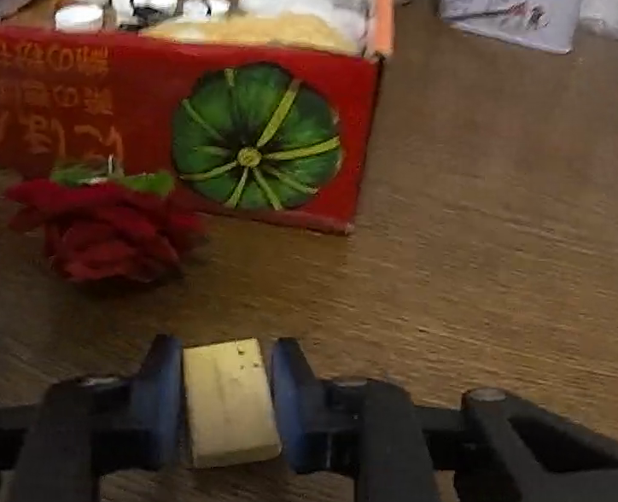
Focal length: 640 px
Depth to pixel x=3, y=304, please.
Close to 18.2 cm.
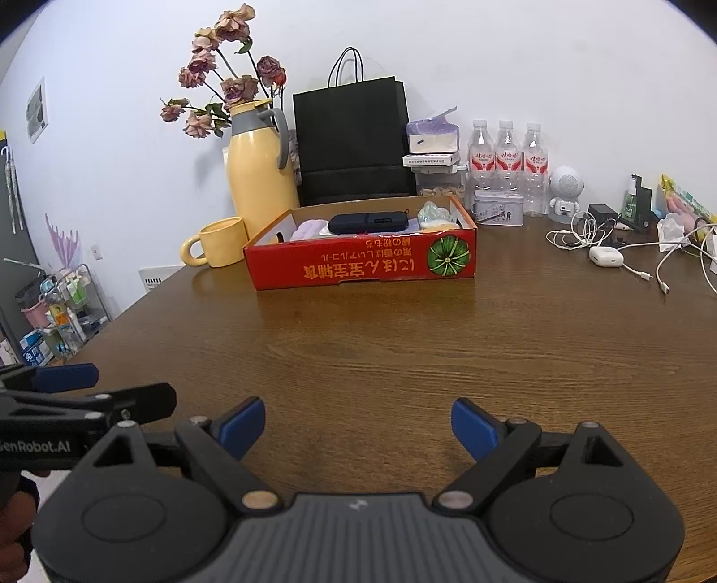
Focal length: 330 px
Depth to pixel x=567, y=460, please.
Close to 6.4 cm.
